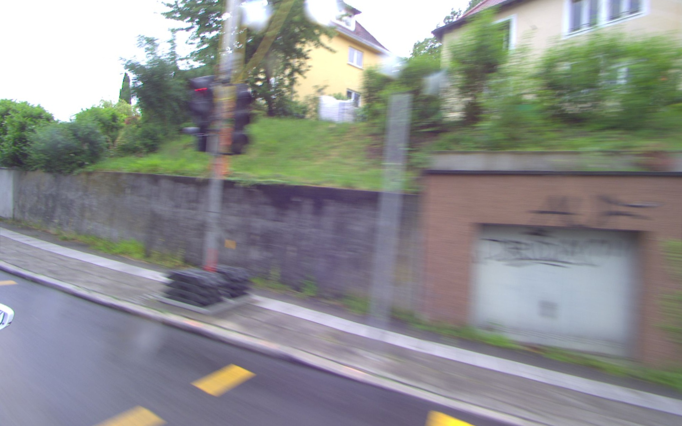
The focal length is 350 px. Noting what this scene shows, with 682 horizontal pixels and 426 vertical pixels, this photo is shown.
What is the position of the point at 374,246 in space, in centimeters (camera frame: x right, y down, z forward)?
(55, 39, 601)

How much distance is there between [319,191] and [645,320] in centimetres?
521

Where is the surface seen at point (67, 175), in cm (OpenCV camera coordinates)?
(-778, -129, 991)

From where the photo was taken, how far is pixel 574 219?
502cm

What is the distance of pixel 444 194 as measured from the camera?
5.59m

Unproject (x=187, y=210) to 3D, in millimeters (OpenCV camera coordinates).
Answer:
(-3387, -247, 7631)

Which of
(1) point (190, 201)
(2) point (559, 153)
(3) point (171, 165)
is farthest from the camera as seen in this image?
(3) point (171, 165)

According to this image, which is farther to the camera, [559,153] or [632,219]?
[559,153]

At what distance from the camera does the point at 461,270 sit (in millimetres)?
5471

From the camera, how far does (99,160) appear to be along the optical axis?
33.7 ft

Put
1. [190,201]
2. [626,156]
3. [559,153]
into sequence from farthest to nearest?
[190,201] → [559,153] → [626,156]

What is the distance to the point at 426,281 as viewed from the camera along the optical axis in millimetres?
5651

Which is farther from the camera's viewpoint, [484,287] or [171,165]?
[171,165]

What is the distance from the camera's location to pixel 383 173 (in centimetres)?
719

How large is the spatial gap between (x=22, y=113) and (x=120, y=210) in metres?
6.89

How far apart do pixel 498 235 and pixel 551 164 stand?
135 centimetres

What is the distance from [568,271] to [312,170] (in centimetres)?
512

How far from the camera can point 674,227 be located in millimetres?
4682

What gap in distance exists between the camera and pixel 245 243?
6936mm

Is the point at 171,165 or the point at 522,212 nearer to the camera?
the point at 522,212

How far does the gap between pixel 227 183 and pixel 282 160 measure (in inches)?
68.7

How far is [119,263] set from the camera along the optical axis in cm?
719

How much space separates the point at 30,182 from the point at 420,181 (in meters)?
12.7
